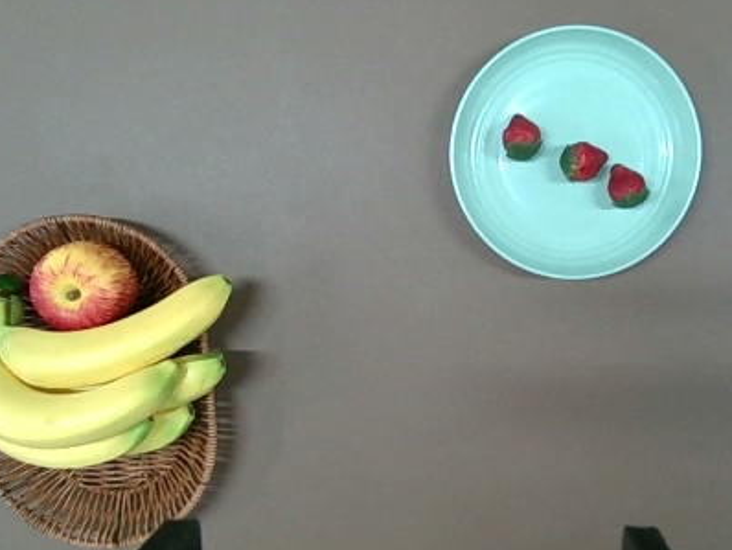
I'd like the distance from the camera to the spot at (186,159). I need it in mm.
618 mm from the camera.
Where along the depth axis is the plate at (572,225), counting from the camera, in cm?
That's 57.2 cm.
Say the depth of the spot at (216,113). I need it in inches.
Its depth is about 24.1 in.
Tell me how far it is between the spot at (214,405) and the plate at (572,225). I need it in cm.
Estimated: 33.1 cm.
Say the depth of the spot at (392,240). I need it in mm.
Approximately 599 mm.
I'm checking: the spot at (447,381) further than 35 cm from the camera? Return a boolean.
True
